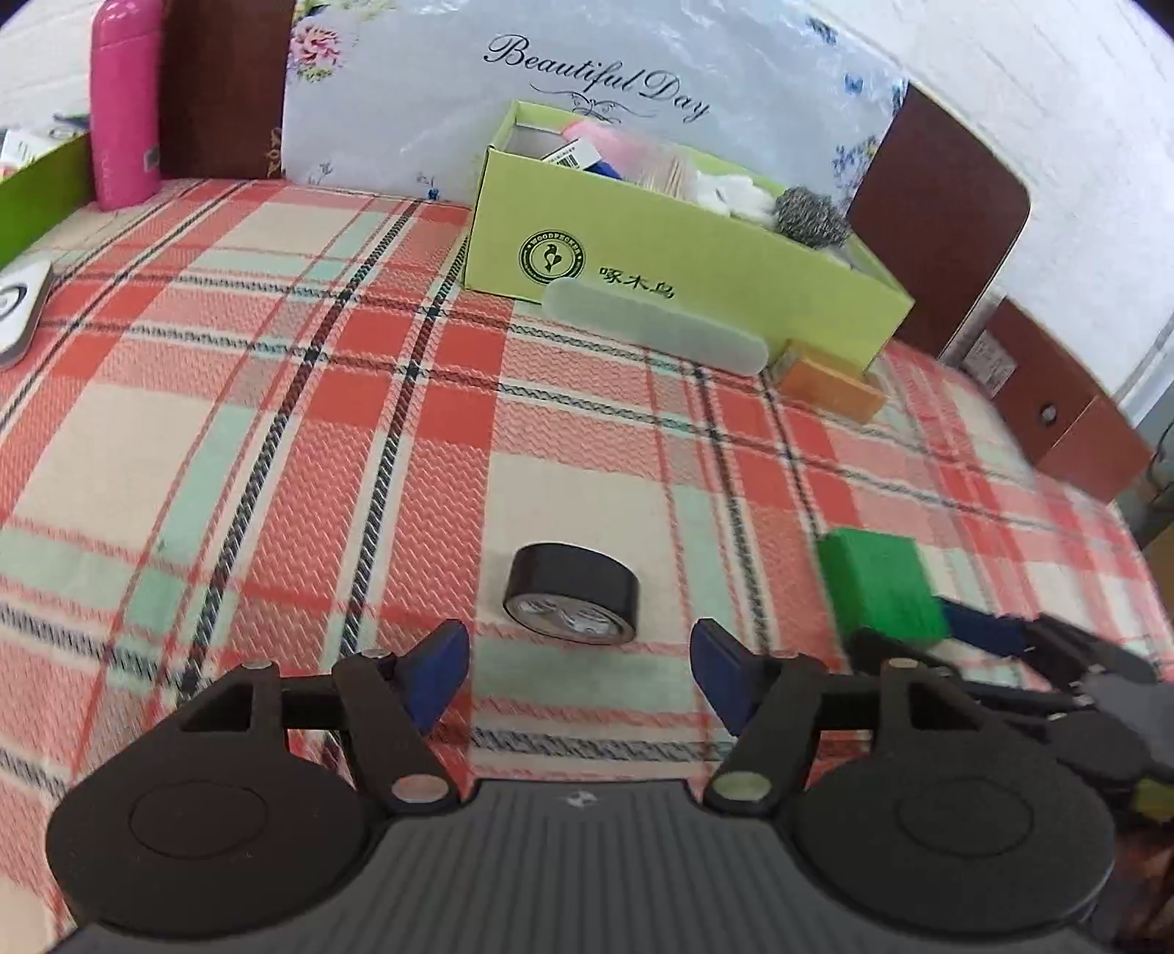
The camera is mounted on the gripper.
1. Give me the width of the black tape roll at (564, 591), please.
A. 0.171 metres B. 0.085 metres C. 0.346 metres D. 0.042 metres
D
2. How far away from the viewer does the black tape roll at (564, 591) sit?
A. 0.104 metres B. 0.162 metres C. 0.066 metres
B
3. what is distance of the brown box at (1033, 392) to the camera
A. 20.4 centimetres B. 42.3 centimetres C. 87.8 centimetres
B
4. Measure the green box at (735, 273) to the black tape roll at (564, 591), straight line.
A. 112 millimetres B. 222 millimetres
B
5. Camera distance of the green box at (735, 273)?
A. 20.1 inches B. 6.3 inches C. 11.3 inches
C
